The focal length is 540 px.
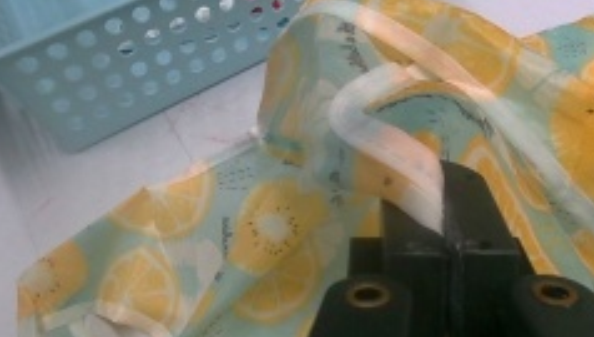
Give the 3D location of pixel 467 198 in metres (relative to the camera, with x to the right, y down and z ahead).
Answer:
(0.030, 0.005, 0.091)

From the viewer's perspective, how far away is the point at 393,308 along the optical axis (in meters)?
0.07

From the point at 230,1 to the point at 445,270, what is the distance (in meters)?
0.27

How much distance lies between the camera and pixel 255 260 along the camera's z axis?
250 mm

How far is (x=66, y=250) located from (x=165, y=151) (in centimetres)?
8.6

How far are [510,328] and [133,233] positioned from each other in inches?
9.23

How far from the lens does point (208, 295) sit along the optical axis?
0.848ft

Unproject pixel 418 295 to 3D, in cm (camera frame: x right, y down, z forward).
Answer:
(1.8, 1.9, 7.9)

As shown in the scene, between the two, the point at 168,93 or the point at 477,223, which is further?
the point at 168,93

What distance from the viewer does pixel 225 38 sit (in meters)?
0.33

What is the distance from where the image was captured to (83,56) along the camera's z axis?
0.30m

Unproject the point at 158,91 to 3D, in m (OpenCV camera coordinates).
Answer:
(-0.080, -0.045, 0.336)

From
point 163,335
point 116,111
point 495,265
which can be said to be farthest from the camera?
point 116,111

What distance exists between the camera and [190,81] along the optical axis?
34.2 centimetres

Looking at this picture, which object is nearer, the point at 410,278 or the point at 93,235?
the point at 410,278

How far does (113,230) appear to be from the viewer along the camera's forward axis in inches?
10.84

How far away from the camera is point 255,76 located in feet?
1.16

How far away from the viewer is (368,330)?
64mm

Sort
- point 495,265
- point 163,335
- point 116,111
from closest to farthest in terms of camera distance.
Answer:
point 495,265
point 163,335
point 116,111

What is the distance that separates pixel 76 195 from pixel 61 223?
0.058 ft

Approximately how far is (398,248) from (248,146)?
0.24 m

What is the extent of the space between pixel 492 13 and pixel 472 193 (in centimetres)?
29.5

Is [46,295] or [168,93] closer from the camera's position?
[46,295]
